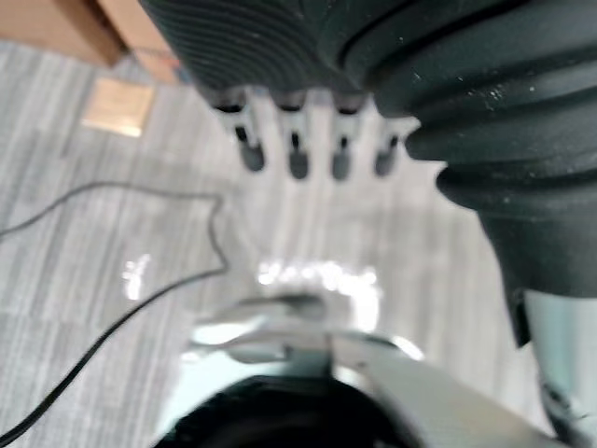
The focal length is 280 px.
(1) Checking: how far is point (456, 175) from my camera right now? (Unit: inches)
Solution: 2.7
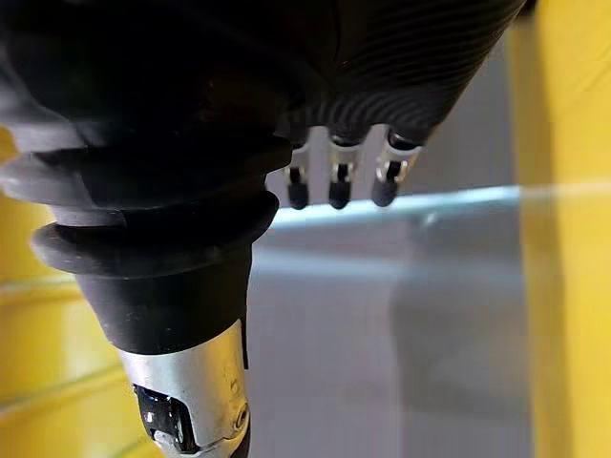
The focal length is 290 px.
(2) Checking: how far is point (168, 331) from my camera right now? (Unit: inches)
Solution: 2.9
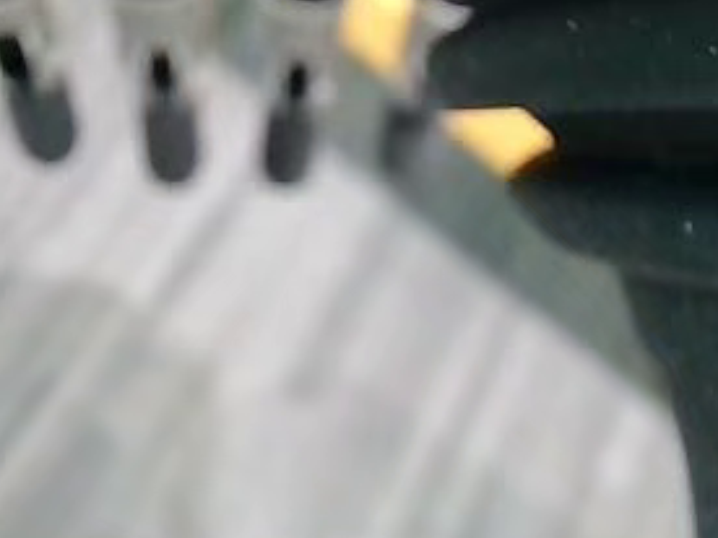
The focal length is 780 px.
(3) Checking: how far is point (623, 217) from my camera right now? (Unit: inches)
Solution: 2.9
